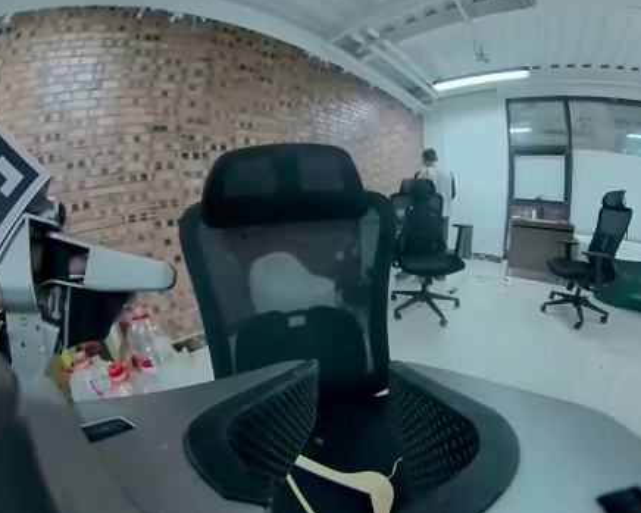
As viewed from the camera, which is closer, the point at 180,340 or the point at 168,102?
the point at 168,102

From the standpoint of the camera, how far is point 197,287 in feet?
1.930

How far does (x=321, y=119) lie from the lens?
8.616 feet

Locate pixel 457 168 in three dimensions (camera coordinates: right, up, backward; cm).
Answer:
(304.7, 199.0, -428.1)

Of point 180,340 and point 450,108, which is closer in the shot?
point 180,340

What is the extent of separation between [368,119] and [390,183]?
1.182m

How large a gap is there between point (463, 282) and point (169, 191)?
3900mm

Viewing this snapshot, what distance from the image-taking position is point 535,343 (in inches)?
60.18

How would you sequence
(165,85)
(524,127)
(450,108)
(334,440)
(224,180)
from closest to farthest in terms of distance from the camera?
(224,180) < (334,440) < (165,85) < (524,127) < (450,108)

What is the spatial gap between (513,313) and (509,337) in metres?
0.552

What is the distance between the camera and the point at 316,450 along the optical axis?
1.992ft

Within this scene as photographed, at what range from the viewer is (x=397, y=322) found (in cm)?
231.8

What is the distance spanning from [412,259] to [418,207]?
715mm

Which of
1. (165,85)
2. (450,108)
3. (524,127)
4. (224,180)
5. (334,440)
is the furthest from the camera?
(450,108)

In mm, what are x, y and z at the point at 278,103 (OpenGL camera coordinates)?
(-499, 1676, -2204)

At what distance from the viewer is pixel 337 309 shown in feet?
2.103

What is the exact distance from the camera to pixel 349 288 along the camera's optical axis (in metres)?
0.625

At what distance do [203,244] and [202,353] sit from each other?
1.903 meters

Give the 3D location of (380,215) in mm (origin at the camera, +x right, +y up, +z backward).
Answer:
(160, 112, -590)

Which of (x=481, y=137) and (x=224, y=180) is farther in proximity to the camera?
(x=481, y=137)

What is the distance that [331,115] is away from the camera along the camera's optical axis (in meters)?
2.720

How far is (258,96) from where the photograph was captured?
2.035 m

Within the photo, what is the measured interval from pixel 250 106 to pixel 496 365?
3312 mm
